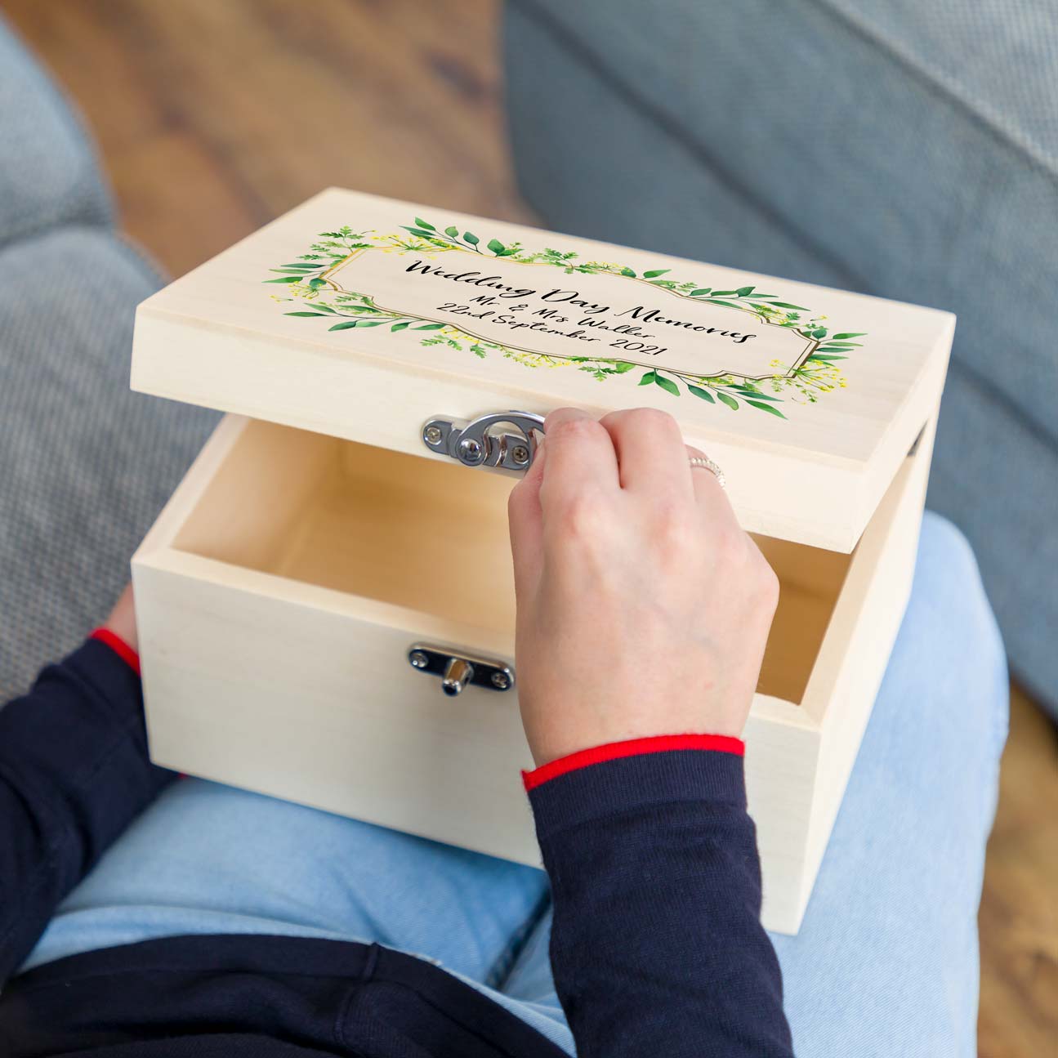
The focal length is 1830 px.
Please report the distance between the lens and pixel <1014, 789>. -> It's 89.8 cm away.
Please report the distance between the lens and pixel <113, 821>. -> It's 62.2 cm away.
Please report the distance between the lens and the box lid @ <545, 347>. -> It's 56.4 cm away.
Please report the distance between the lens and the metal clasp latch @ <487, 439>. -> It's 55.0 cm away.
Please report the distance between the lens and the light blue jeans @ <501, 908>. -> It's 61.0 cm away.
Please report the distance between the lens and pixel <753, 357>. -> It's 56.8 cm away.
